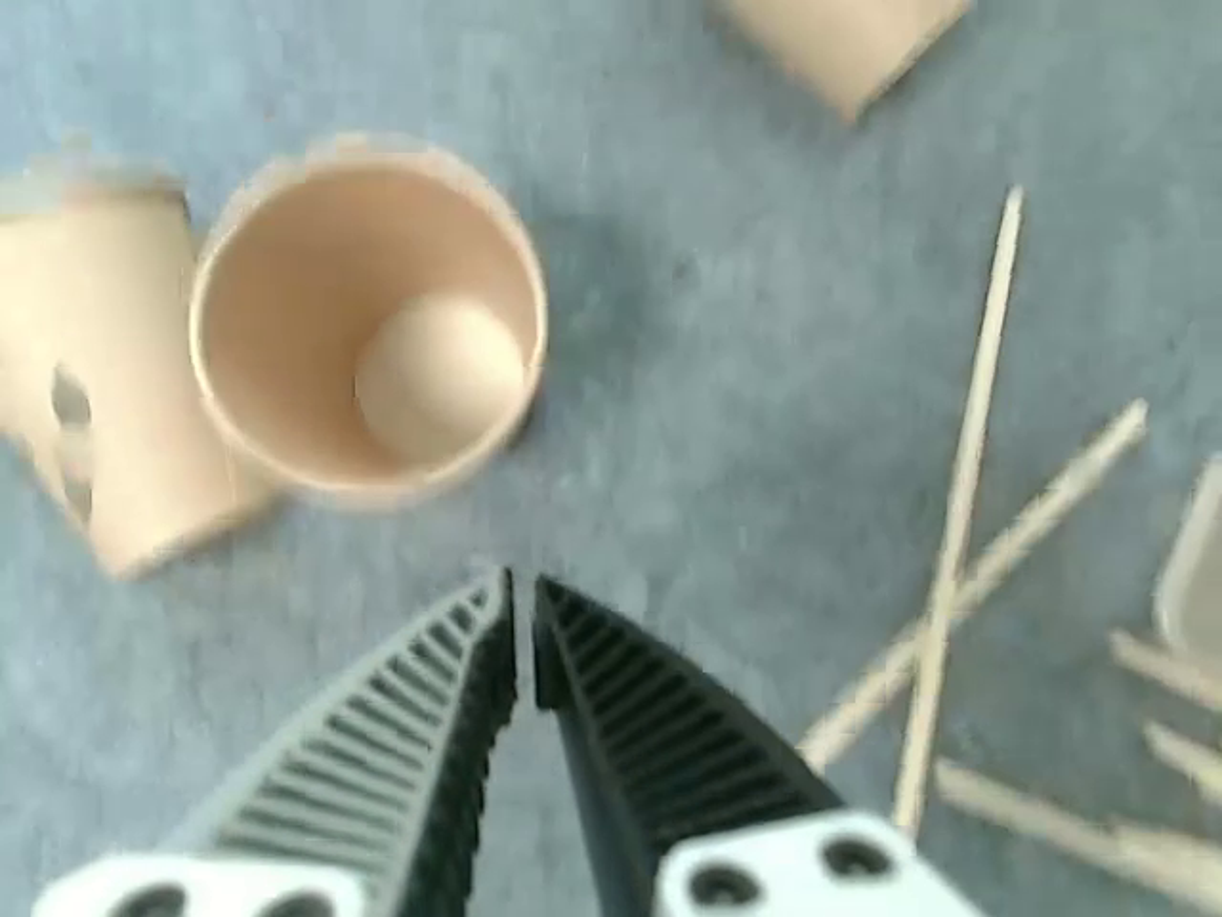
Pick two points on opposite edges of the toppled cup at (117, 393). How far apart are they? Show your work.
Real span: about 8.9 cm
Edge pixels: (53, 195), (170, 555)
Span in the image = sqrt((170 - 53)^2 + (555 - 195)^2) = 379 px
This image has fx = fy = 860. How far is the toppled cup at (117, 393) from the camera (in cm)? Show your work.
Depth = focal length * real span / span in the image = 860 * 8.9 / 379 = 20.2 cm
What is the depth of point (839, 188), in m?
0.265
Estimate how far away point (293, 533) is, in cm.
25.9
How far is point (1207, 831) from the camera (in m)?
0.254
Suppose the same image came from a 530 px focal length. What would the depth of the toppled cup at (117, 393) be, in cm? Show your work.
Depth = focal length * real span / span in the image = 530 * 8.9 / 379 = 12.4 cm
